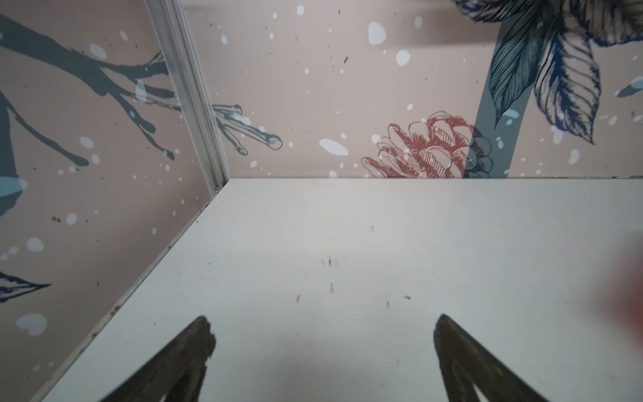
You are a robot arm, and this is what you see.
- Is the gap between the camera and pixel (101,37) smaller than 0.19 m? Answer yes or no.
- no
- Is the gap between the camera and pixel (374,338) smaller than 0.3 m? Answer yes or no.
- yes
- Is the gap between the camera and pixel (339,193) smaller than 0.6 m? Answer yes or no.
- yes
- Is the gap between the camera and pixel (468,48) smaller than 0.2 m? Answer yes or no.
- no
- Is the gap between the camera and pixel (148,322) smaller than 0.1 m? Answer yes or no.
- no
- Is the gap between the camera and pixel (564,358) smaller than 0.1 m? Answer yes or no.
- no
